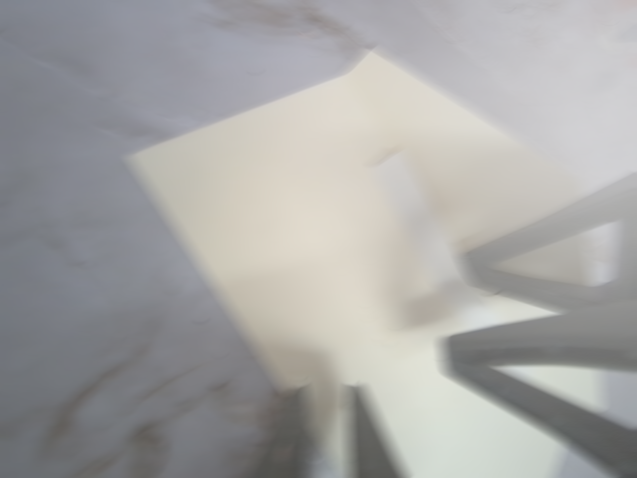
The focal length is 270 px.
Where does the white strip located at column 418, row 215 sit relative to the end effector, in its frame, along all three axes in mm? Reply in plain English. Head 48 mm right, 41 mm up and 69 mm forward.
